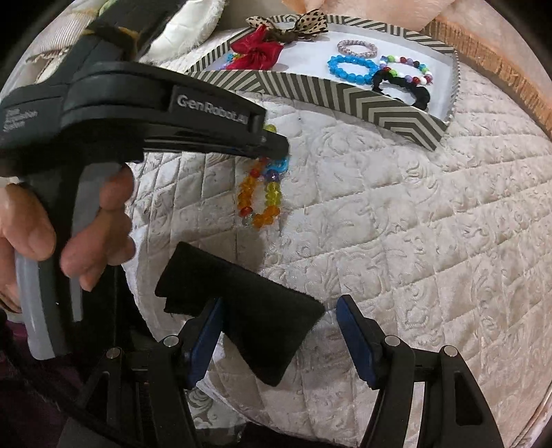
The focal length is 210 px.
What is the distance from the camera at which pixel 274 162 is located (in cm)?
15.4

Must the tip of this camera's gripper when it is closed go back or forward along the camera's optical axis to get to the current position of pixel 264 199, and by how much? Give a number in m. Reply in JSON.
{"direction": "forward", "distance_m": 0.023}

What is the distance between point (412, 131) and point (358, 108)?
0.160ft

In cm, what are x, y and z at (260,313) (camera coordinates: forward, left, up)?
(11.5, 1.0, -3.9)

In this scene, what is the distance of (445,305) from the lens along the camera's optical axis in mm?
103

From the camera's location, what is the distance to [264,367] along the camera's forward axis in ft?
0.35

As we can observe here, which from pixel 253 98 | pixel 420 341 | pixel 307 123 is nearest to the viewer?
pixel 420 341

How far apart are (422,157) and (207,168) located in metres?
0.19

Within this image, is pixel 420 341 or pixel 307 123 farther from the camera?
pixel 307 123

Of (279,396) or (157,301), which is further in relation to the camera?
(157,301)

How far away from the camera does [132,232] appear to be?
0.19 meters

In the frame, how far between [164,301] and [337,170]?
0.579 ft

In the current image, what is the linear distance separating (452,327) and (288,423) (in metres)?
0.13

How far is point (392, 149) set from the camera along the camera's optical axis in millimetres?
141

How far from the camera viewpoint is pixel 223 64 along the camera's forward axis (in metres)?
0.24

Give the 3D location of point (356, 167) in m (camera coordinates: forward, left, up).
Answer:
(0.145, -0.059, 0.058)

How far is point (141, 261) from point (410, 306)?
229 mm

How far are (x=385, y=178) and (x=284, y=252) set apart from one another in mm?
92

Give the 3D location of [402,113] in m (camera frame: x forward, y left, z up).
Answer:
(0.117, -0.093, 0.098)

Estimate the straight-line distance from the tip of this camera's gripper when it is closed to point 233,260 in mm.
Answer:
46

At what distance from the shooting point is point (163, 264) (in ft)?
0.55

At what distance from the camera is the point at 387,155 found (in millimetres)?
141

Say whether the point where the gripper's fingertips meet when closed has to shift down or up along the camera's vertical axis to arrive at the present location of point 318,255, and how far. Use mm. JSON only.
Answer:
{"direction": "up", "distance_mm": 30}

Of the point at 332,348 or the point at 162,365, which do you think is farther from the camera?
the point at 332,348

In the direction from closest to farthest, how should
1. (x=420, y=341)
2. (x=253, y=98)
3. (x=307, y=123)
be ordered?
(x=420, y=341) → (x=307, y=123) → (x=253, y=98)

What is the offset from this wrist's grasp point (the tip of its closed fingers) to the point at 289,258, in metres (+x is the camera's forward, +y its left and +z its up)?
(0.009, -0.006, 0.027)

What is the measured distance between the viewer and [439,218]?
11.8 cm
